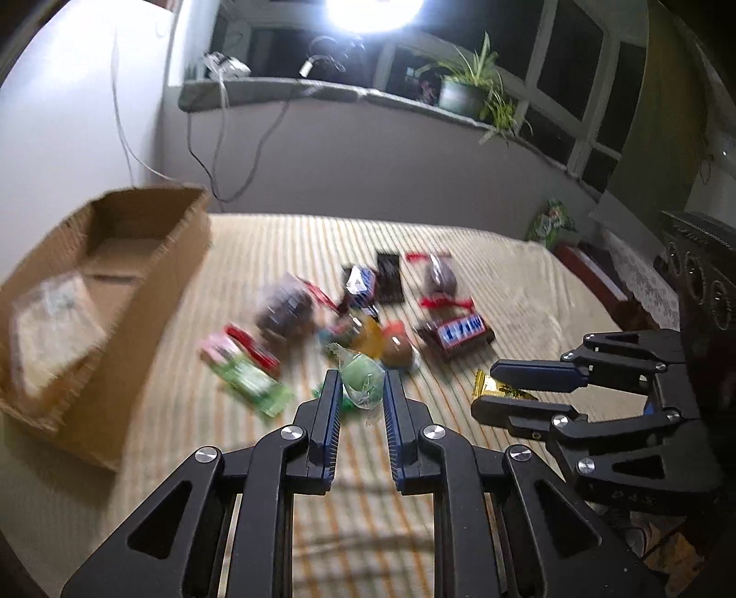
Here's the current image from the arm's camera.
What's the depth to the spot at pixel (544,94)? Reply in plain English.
From where the picture was taken, the spot at pixel (544,94) is about 112.0 centimeters away.
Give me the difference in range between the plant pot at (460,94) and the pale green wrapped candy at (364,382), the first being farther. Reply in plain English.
The distance from the camera to the plant pot at (460,94) minus the distance to the pale green wrapped candy at (364,382) comes out to 46.3 centimeters.
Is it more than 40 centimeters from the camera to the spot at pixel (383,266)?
No.
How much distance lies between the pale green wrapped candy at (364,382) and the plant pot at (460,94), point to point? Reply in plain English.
The real-world distance between the pale green wrapped candy at (364,382) and the plant pot at (460,94) is approximately 81.6 centimeters.
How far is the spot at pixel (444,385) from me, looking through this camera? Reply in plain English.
The camera sees the spot at pixel (444,385) at a depth of 20.1 centimeters.
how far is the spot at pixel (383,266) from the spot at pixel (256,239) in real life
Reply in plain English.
The segment joining the spot at pixel (256,239) and the spot at pixel (383,266) has a length of 14.5 centimeters.
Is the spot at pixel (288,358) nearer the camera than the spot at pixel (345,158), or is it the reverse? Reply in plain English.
In this photo, of the spot at pixel (288,358) and the spot at pixel (345,158), the one closer to the camera is the spot at pixel (288,358).
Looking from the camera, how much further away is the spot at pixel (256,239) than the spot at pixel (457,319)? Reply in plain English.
The camera's distance to the spot at pixel (256,239) is greater than its distance to the spot at pixel (457,319) by 5.7 centimeters.
